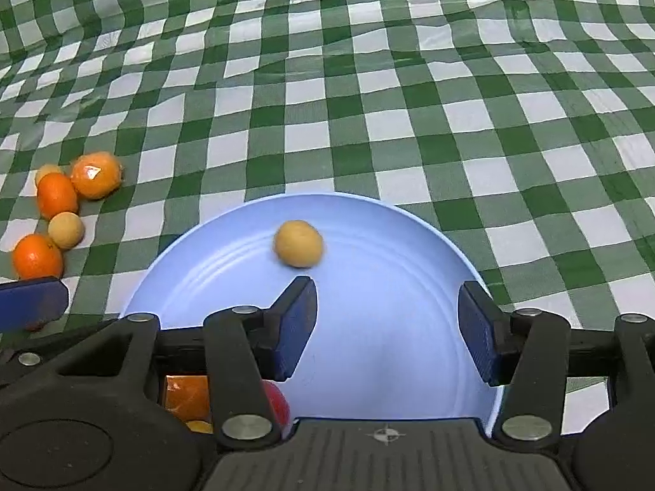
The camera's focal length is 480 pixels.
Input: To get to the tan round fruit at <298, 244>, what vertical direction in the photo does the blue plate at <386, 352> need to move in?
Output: Up
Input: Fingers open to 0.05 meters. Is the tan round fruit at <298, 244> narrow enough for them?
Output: Yes
